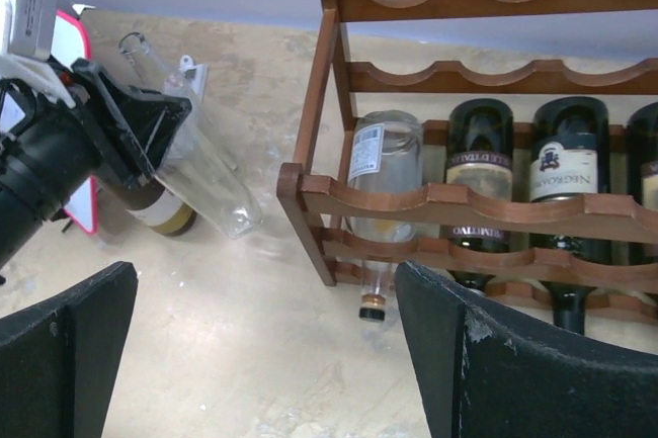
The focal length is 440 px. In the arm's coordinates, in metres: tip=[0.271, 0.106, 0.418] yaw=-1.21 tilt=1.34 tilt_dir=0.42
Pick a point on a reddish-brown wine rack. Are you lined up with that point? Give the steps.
Reddish-brown wine rack: at (593, 215)
Going straight down, the gripper lands at: (360, 381)
Gap right in the image ~ 0.172 m
Gap up in the image ~ 0.070 m
Image right, in the arm's axes = (cos(yaw), sin(yaw)) = (cos(-1.21), sin(-1.21)) = (0.353, -0.936)
Image up, in the arm's axes = (-sin(yaw), cos(yaw)) = (0.936, 0.353)
Move = gap right * image right + gap up * image up = 0.172 * (0.353, -0.936) + 0.070 * (0.936, 0.353) = (0.126, -0.136) m
Target = tip + move = (0.271, 0.106) + (0.126, -0.136) = (0.397, -0.030) m
Distance to move = sqrt(0.126**2 + (-0.136)**2) = 0.185 m
Lined up (within 0.02 m)? 0.185 >= 0.02, so no
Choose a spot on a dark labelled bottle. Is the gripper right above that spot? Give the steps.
Dark labelled bottle: at (480, 141)
Going straight down, the gripper lands at: (360, 381)
Gap right in the image ~ 0.165 m
Gap up in the image ~ 0.247 m
Image right, in the arm's axes = (cos(yaw), sin(yaw)) = (cos(-1.21), sin(-1.21)) = (0.353, -0.936)
Image up, in the arm's axes = (-sin(yaw), cos(yaw)) = (0.936, 0.353)
Move = gap right * image right + gap up * image up = 0.165 * (0.353, -0.936) + 0.247 * (0.936, 0.353) = (0.289, -0.067) m
Target = tip + move = (0.271, 0.106) + (0.289, -0.067) = (0.560, 0.039) m
Distance to move = sqrt(0.289**2 + (-0.067)**2) = 0.297 m
Lined up (within 0.02 m)? 0.297 >= 0.02, so no
